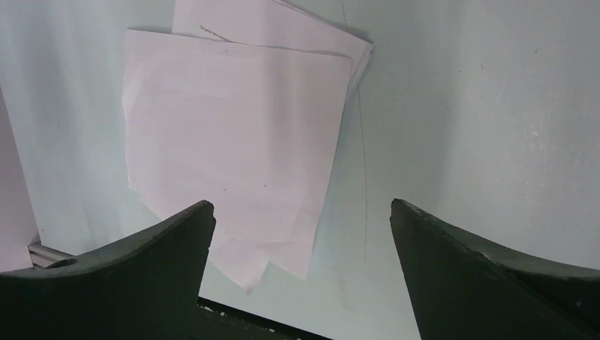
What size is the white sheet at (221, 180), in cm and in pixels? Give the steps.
Real size ≈ 25.4 cm
Edge pixels: (211, 261), (239, 43)
Apparent size = √((239 − 211)² + (261 − 43)²) = 220 px
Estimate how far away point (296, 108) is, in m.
0.28
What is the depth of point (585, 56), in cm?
18.3
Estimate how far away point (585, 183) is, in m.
0.20
